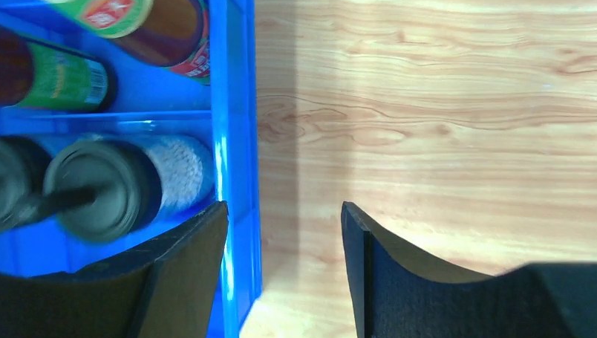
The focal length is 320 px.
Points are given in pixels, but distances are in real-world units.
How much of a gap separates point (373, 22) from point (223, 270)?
22.2 centimetres

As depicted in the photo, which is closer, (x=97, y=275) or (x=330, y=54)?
(x=97, y=275)

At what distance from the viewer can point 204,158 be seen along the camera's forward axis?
0.858 ft

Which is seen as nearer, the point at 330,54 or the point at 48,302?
the point at 48,302

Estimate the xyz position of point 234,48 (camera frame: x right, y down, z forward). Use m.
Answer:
(-0.041, -0.078, 0.205)

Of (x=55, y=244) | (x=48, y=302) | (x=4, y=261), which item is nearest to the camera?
(x=48, y=302)

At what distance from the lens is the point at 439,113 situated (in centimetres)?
26.1

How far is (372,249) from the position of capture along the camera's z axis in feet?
0.302

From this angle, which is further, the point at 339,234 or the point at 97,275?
the point at 339,234

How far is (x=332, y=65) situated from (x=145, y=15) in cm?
15.8

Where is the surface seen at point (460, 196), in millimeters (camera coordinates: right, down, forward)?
(135, 23, 266)

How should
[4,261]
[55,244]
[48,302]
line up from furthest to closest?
[55,244] → [4,261] → [48,302]

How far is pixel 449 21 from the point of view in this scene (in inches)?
9.97

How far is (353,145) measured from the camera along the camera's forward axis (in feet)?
0.896

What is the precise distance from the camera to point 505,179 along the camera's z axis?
260mm

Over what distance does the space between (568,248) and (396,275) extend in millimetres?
277

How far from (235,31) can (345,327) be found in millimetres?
262

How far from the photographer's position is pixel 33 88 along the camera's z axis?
0.696 feet

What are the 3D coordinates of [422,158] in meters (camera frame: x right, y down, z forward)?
(0.103, -0.009, 0.267)

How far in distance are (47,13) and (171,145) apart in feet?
0.469

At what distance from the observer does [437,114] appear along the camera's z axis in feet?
0.858

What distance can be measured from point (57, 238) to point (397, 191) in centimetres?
30.4

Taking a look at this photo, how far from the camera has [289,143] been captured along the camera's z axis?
0.280 m
